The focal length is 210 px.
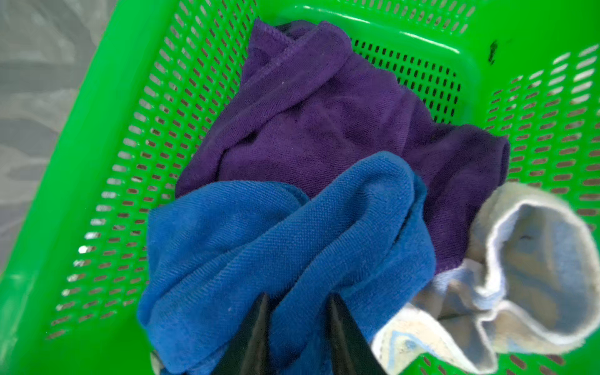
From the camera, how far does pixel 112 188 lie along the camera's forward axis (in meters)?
0.116

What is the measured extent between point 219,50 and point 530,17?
21.9 centimetres

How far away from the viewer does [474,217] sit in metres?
0.119

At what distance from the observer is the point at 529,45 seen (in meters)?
0.149

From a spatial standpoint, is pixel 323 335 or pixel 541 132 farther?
pixel 541 132

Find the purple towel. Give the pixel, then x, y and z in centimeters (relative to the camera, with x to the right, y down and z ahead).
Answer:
(324, 123), at (1.8, -4.2, 14.8)

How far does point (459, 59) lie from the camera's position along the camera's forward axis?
18.6 centimetres

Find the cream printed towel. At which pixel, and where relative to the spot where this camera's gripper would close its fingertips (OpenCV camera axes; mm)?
(535,260), offset (113, -18, 5)

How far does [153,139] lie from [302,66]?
4.42 inches

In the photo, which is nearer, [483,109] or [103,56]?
[103,56]

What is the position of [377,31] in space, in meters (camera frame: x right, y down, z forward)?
(0.071, -0.132, 0.191)

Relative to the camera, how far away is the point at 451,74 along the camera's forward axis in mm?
188

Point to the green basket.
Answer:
(81, 162)

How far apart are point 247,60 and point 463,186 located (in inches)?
7.11

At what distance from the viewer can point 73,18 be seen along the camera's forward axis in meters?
0.184

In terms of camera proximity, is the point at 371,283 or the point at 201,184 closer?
the point at 371,283

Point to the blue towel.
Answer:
[259, 233]

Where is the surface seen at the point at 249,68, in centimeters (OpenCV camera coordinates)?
(-4.2, -9.2, 17.7)

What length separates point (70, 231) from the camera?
0.335 feet

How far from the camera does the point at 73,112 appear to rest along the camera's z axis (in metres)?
0.094

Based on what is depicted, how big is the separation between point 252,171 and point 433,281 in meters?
0.120
